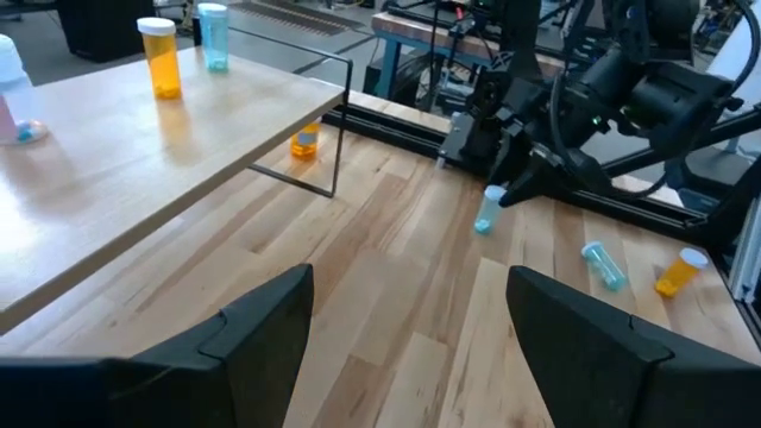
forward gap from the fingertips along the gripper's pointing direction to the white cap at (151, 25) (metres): 0.242
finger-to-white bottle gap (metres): 0.296
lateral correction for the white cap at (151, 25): left
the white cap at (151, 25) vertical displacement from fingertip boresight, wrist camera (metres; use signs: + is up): +0.096
